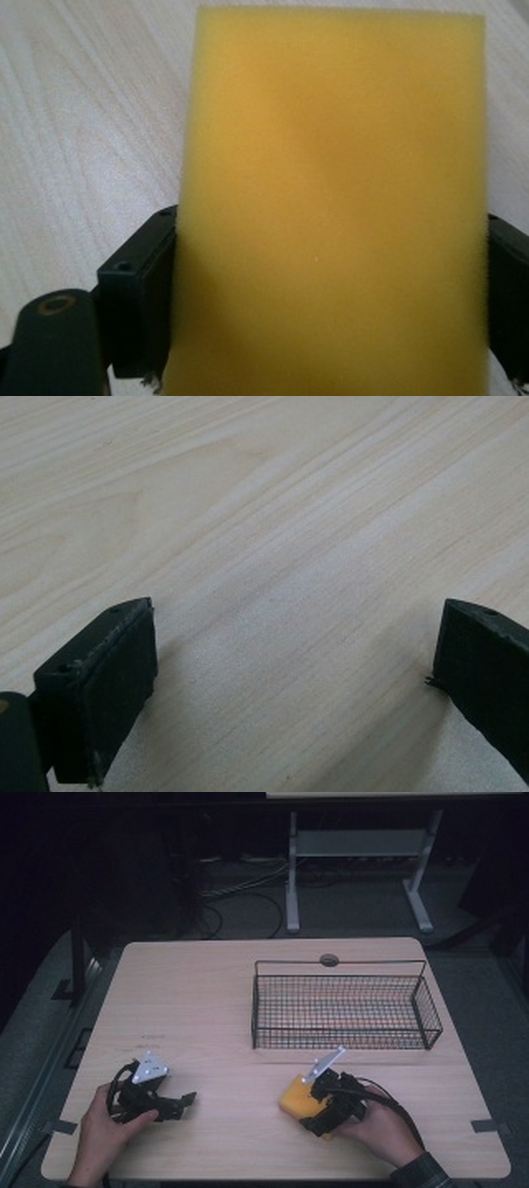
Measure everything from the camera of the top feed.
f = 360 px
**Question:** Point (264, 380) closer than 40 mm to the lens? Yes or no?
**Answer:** no

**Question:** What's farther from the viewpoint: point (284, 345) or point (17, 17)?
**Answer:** point (17, 17)

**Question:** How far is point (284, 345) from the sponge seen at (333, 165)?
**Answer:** 39 mm

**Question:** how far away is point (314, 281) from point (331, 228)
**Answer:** 12 mm

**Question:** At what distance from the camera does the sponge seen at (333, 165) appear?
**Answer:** 76 mm

